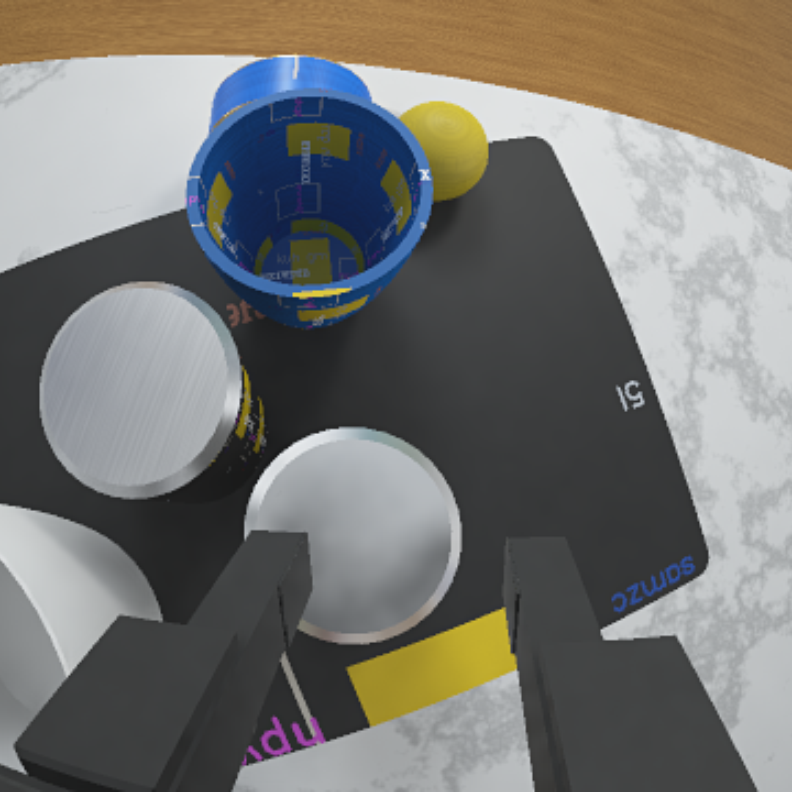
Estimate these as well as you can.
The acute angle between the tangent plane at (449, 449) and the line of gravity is 90 deg.
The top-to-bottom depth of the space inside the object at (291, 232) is 9 centimetres.
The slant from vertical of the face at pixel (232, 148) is 5 deg.
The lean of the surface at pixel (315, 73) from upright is 74 deg.
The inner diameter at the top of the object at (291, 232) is 9 centimetres.
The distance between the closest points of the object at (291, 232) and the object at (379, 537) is 5 centimetres.
